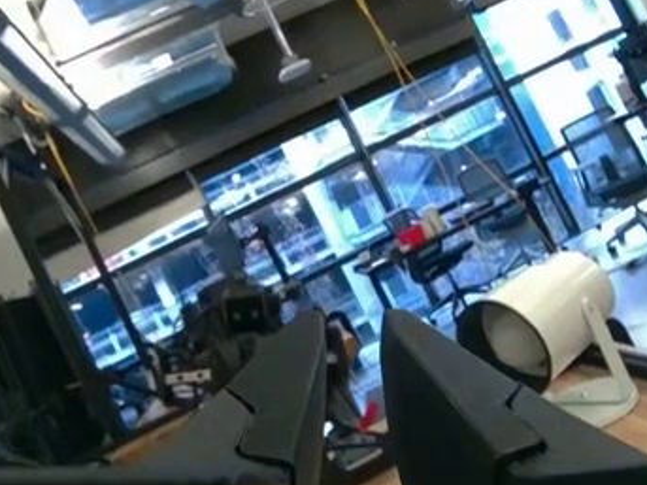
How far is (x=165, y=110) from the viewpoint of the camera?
178.53 inches

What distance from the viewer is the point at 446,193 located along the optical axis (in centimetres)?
470.4

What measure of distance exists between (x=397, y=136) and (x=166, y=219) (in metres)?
1.842

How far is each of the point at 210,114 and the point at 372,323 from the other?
6.496 feet

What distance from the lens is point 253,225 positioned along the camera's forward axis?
14.979 feet

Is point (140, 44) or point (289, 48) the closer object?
point (140, 44)

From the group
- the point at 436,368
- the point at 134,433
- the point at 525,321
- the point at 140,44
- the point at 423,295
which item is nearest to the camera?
the point at 436,368

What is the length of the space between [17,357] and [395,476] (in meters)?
3.513

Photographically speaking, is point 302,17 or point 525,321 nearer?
point 525,321

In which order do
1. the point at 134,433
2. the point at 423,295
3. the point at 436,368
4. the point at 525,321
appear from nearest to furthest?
the point at 436,368, the point at 525,321, the point at 134,433, the point at 423,295

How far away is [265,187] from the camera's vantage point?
459.4 centimetres

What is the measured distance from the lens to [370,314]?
4.580m

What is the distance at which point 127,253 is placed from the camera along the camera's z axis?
14.602 ft

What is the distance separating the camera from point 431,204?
468.6cm

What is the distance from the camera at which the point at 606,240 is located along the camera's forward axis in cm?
473.8

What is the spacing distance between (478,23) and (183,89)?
7.585 ft

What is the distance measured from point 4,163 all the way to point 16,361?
1721mm

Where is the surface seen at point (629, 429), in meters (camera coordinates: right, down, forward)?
(0.288, 0.176, 0.582)

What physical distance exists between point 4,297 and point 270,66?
8.203 feet

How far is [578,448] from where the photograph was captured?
2.45 inches

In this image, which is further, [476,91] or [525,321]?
[476,91]

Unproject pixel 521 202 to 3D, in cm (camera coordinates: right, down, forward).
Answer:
(151.1, -30.4, 472.5)

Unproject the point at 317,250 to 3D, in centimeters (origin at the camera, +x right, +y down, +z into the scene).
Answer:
(-4.5, 5.5, 459.0)
